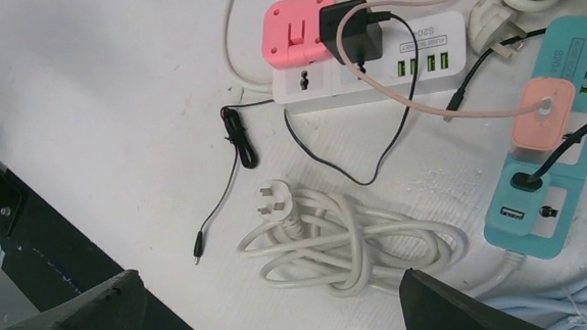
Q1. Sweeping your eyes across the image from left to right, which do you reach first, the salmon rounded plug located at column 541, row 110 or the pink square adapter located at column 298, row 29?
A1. the pink square adapter

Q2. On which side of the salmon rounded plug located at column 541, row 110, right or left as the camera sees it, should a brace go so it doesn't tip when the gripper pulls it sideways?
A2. left

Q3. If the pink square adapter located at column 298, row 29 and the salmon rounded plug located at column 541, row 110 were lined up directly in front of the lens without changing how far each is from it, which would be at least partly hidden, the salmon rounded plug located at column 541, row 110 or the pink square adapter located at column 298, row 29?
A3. the pink square adapter

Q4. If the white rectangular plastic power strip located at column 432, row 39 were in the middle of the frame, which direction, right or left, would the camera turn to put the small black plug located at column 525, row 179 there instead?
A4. right

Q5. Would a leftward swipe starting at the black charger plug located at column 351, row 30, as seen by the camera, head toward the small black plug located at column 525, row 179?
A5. no

